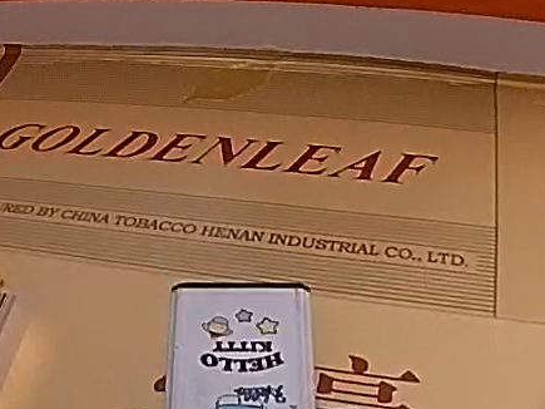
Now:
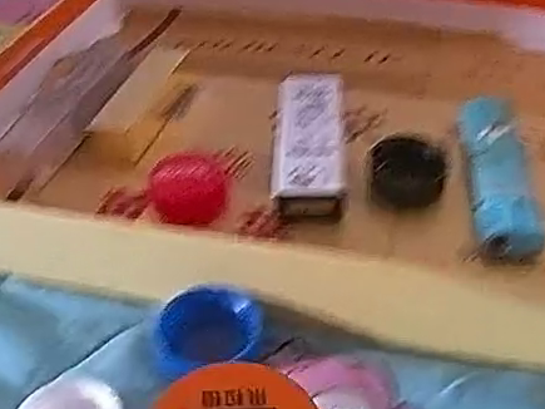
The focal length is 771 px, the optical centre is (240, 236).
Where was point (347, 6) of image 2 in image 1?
[320, 36]
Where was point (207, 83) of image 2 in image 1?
[25, 283]
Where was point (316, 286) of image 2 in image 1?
out of view
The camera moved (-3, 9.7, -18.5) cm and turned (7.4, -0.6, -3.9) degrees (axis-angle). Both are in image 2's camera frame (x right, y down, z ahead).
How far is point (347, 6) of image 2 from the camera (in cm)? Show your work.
In image 1: (320, 36)
Lens distortion: too large to triangulate
Estimated depth ~ 39.6 cm
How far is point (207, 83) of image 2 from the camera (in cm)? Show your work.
In image 1: (25, 283)
Lens distortion: too large to triangulate
Estimated depth ~ 34.6 cm
